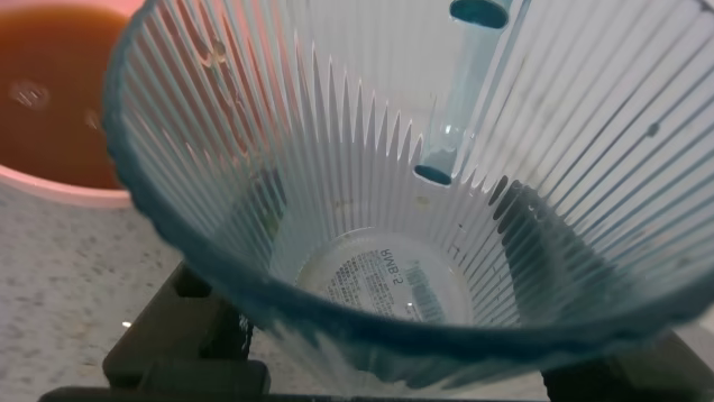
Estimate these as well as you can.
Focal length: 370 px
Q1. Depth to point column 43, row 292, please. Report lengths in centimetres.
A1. 17.3

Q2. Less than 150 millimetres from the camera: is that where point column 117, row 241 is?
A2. no

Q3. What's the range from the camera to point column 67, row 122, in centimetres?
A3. 17.9

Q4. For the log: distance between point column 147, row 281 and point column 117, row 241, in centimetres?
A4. 2.8

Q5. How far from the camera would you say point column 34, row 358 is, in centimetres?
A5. 16.1

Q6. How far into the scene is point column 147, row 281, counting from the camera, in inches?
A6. 7.8

